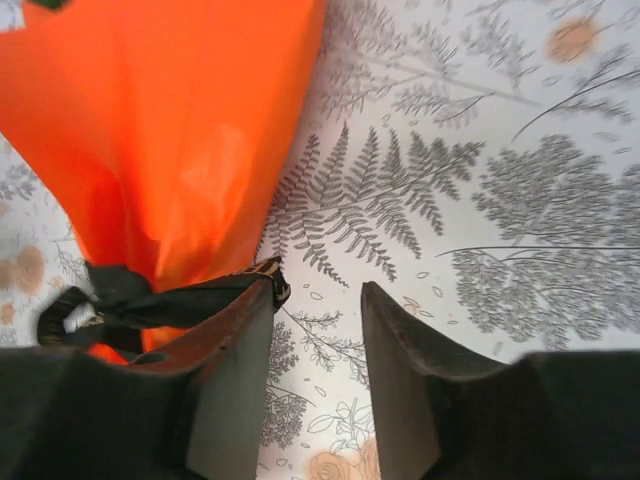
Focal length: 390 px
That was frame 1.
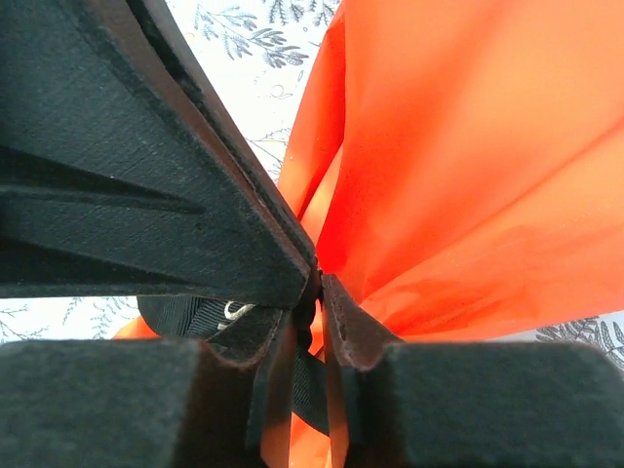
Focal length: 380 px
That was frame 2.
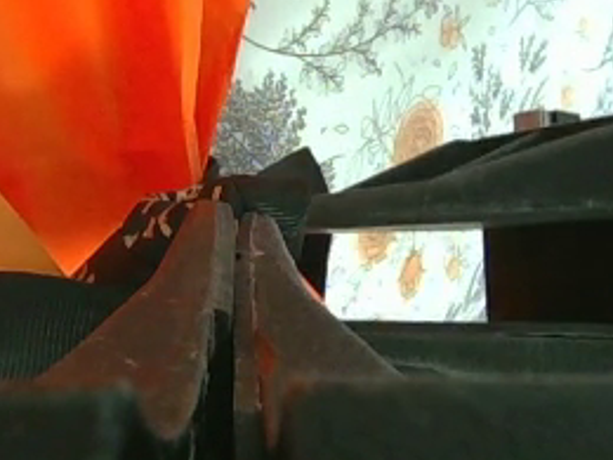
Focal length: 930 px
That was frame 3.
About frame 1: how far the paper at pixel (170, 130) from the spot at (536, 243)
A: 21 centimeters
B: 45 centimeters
A
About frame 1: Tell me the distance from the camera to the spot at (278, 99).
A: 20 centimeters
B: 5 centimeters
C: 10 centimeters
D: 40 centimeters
A
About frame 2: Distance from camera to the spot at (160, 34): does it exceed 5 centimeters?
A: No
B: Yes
B
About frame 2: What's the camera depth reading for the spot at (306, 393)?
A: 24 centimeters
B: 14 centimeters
B
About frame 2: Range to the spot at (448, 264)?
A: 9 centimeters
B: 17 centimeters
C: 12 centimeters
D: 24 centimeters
B
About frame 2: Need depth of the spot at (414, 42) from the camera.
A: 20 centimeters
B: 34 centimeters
A
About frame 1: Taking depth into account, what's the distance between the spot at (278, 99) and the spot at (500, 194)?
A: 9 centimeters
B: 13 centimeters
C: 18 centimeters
B
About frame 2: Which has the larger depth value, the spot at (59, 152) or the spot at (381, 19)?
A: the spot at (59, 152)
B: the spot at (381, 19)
B
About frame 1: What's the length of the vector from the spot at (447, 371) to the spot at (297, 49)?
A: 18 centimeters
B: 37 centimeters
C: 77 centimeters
A
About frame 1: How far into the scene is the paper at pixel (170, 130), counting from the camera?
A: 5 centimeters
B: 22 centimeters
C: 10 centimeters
B
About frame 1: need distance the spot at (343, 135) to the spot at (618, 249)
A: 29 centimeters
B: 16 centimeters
B
